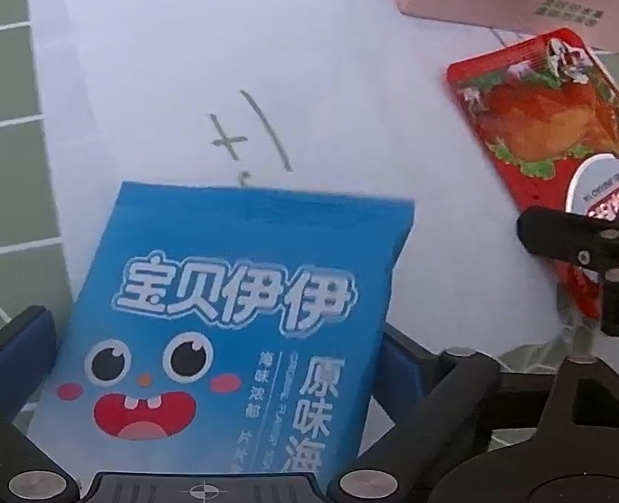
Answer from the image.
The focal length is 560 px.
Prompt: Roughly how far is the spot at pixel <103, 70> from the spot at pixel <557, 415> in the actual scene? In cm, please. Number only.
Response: 18.8

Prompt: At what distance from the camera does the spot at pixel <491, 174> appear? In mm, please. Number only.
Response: 229

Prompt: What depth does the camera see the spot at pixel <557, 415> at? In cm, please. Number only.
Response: 8.0

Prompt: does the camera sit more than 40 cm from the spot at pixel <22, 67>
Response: Nope

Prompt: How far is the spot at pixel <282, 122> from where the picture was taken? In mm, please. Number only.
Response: 208

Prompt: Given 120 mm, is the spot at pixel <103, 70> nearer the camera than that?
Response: Nope

